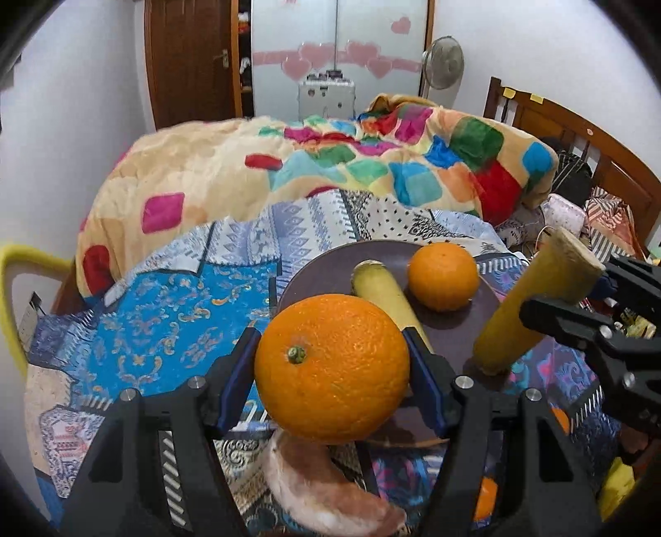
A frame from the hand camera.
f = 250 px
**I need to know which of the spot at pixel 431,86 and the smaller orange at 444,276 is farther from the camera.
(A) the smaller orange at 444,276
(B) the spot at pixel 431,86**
B

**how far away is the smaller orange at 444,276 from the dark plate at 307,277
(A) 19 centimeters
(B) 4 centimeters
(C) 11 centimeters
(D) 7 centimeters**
C

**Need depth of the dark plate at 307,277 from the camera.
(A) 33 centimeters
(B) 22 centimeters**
B

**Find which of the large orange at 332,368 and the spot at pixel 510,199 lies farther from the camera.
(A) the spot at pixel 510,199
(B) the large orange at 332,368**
A

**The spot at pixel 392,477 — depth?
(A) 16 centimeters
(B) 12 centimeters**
B

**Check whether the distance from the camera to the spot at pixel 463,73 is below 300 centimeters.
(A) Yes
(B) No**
A

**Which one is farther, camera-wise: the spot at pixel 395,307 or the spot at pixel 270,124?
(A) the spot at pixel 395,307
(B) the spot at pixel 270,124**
B

